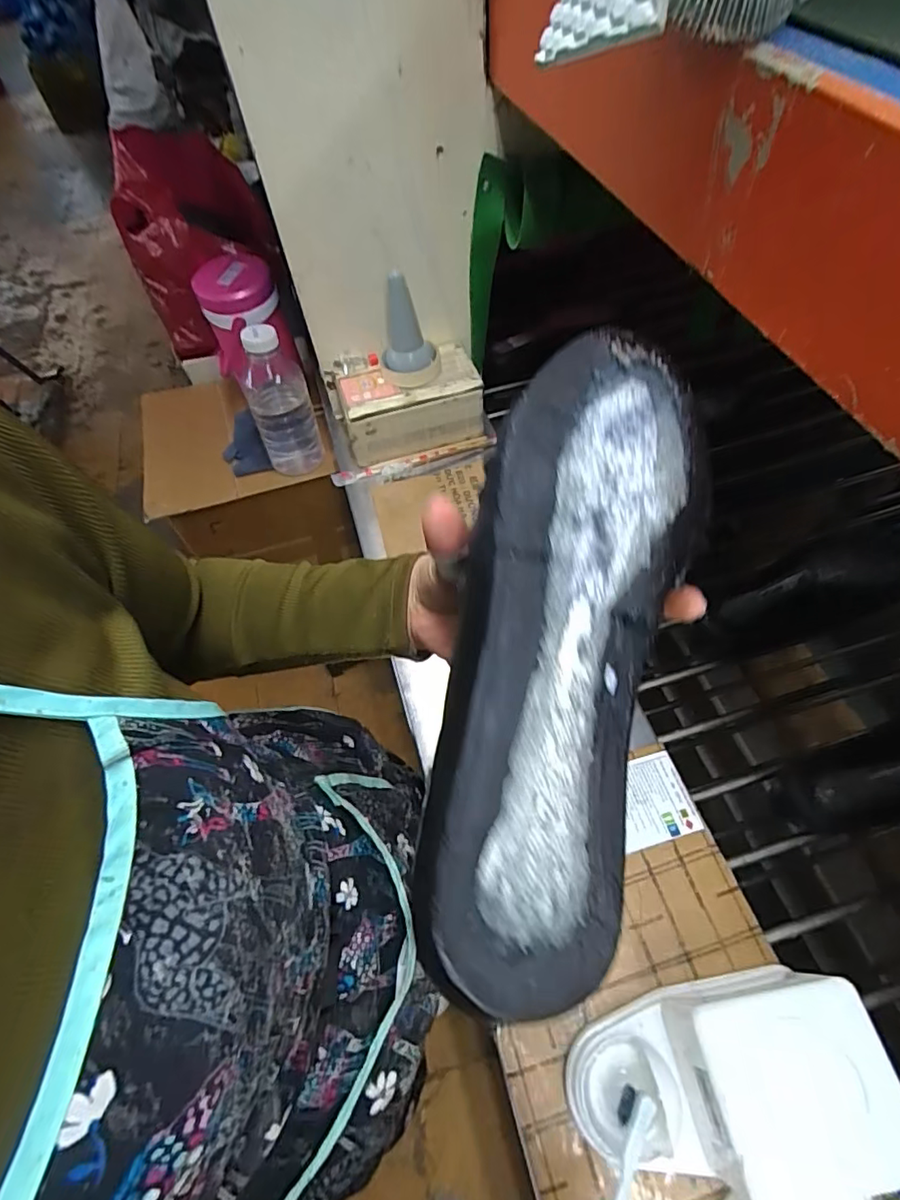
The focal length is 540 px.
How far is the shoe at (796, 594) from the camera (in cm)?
64.0
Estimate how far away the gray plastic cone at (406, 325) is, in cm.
70.8
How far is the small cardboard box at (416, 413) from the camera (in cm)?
78.4
